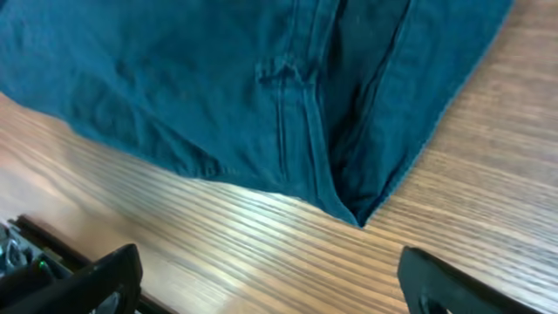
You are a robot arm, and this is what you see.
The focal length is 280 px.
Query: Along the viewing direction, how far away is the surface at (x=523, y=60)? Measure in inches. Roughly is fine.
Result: 5 inches
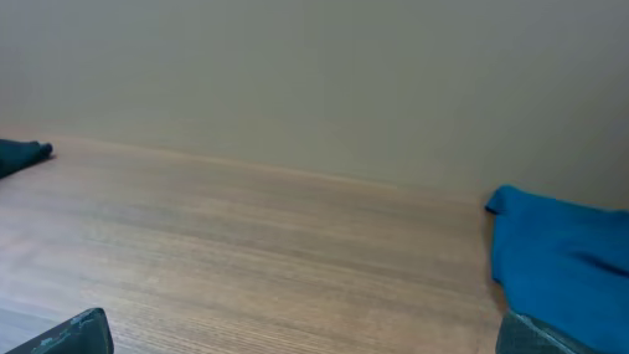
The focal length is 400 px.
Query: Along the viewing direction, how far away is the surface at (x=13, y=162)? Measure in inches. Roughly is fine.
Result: 23 inches
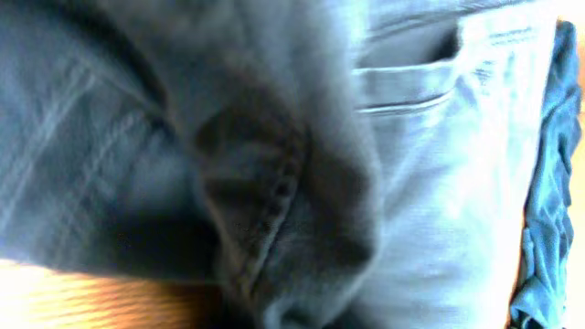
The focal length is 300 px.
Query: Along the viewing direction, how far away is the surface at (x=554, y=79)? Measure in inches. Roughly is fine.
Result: 16 inches
